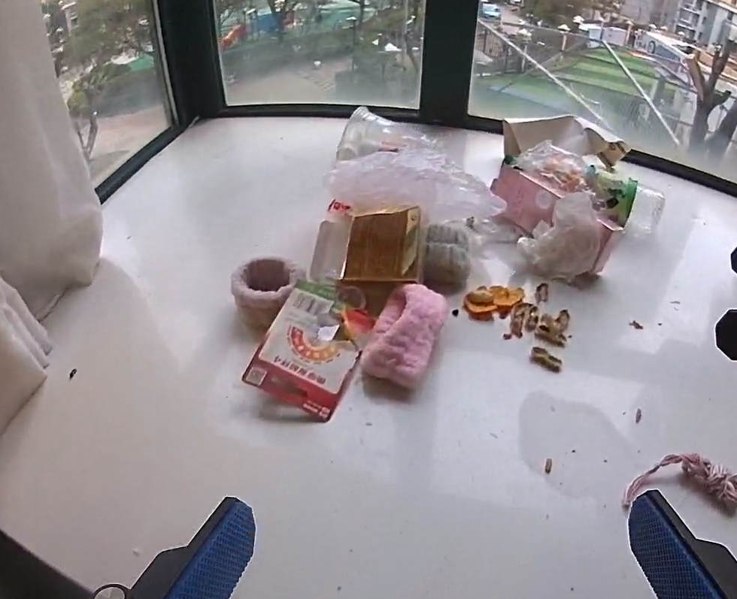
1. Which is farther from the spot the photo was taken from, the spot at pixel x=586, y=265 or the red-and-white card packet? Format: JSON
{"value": "spot at pixel x=586, y=265"}
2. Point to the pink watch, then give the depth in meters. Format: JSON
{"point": null, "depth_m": null}
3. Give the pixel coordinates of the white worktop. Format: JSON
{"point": [219, 453]}
